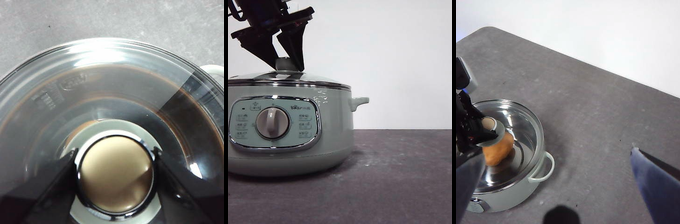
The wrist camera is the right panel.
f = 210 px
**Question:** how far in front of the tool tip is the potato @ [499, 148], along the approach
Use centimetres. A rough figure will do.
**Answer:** roughly 32 centimetres

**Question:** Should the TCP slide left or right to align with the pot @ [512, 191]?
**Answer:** left

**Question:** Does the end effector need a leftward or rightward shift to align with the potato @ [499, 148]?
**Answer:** left

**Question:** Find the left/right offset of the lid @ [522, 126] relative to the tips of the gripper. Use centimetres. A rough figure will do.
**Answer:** 9 centimetres left

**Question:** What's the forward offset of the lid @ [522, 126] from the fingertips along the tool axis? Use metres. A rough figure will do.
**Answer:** roughly 0.37 metres

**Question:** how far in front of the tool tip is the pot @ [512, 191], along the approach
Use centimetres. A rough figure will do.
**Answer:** roughly 23 centimetres

